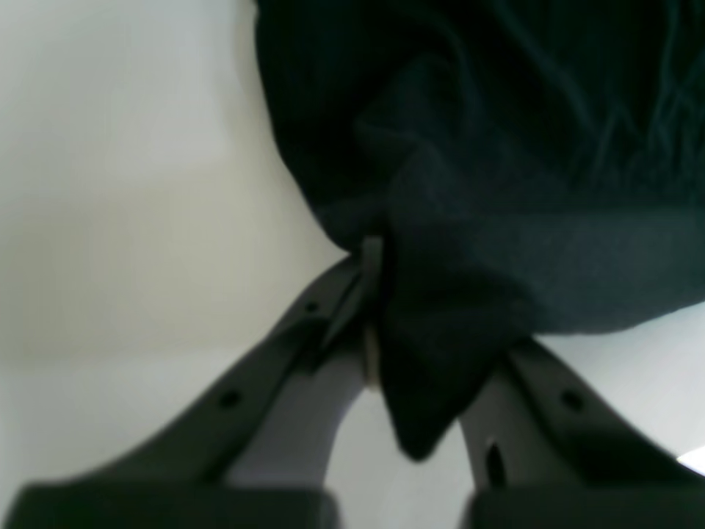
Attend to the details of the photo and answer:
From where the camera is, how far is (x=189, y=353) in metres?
0.220

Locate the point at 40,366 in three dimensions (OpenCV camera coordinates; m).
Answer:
(-0.147, 0.049, 0.210)

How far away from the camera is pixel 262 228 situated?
0.754ft

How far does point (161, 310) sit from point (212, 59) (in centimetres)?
13.7

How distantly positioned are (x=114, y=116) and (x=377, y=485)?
24.6cm

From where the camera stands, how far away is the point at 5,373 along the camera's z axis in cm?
20.8

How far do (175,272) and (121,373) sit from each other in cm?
5.5

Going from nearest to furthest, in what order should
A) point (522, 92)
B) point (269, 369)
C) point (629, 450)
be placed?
point (629, 450)
point (269, 369)
point (522, 92)

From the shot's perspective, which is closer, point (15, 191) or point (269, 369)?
point (269, 369)

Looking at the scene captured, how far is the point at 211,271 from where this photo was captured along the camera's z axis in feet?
0.734

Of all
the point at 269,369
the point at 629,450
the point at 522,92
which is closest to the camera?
the point at 629,450

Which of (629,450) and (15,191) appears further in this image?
(15,191)

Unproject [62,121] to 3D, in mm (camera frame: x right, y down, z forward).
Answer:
(-142, -70, 217)

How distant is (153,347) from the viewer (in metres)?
0.217

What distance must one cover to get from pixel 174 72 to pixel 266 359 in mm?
208

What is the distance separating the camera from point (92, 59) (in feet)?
0.724

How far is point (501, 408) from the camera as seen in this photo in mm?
72

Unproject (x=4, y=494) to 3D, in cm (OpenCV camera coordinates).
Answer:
(-16.2, 10.8, 20.6)

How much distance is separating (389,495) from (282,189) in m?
0.190

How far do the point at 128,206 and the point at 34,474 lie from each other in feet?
0.445

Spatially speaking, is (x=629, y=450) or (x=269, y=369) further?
(x=269, y=369)

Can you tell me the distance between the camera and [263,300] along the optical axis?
0.750ft

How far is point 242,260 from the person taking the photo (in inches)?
8.95
